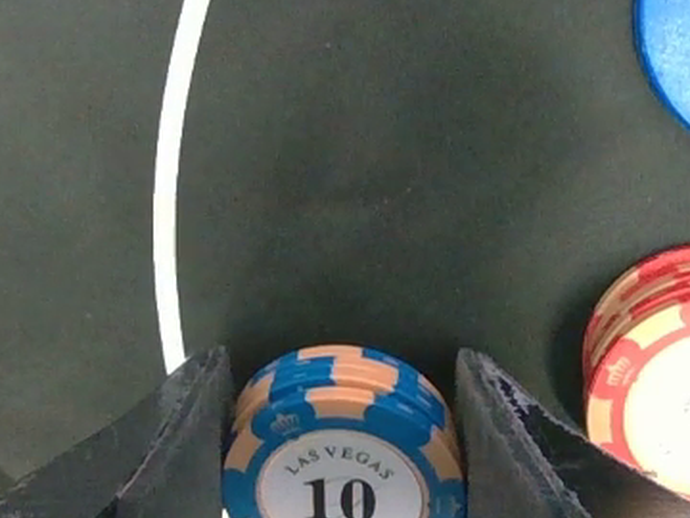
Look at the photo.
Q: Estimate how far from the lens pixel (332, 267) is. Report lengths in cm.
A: Approximately 15.0 cm
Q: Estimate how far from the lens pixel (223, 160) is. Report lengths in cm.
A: Approximately 14.7 cm
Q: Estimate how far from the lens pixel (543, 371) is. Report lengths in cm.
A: Approximately 14.9 cm
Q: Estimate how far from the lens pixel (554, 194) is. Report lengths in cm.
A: Approximately 14.1 cm
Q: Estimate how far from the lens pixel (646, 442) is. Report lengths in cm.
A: Approximately 13.2 cm
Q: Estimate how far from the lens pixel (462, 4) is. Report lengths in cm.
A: Approximately 13.5 cm
